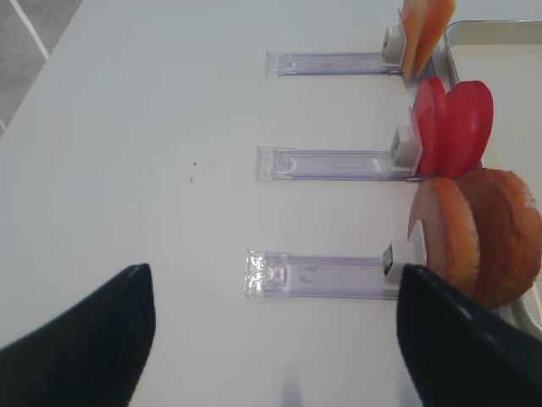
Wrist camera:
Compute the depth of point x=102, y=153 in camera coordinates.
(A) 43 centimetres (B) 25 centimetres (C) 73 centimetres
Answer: (A)
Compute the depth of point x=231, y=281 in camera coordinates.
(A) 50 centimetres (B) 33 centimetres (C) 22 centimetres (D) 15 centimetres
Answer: (B)
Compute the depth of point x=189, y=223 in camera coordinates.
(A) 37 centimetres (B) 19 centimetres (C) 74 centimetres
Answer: (A)
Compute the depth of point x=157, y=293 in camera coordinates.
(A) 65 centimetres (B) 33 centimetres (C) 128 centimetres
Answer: (B)
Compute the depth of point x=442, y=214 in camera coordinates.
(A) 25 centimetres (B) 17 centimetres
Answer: (A)
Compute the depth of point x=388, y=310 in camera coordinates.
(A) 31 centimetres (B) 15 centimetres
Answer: (A)
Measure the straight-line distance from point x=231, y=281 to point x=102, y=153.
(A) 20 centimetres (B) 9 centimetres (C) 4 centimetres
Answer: (A)
